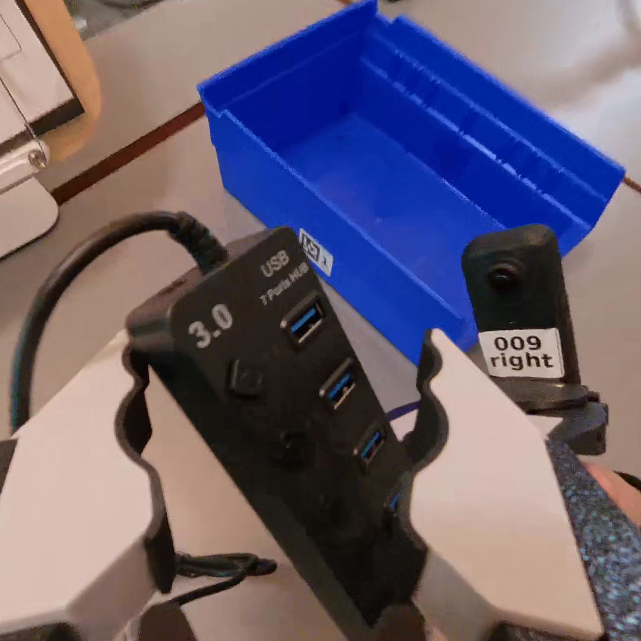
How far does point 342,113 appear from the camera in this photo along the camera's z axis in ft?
1.762

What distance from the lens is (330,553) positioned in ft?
0.390

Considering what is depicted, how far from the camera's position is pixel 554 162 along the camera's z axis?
0.428 meters

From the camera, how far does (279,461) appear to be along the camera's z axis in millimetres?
110

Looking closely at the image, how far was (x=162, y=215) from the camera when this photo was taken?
10.6 cm

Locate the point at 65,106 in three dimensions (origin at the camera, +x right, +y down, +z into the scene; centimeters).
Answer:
(-18.7, -15.2, 33.4)

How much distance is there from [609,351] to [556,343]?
0.778 ft

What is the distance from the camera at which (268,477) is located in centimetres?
11.0

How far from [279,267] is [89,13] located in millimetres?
2099

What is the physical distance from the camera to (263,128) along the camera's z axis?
18.20 inches

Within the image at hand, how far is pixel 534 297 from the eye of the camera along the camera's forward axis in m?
0.244

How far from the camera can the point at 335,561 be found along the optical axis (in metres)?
0.120

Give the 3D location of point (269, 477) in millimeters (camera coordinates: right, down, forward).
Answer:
(-13, 40, 110)

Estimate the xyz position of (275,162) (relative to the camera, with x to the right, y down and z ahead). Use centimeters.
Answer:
(-3.7, -11.6, 35.9)
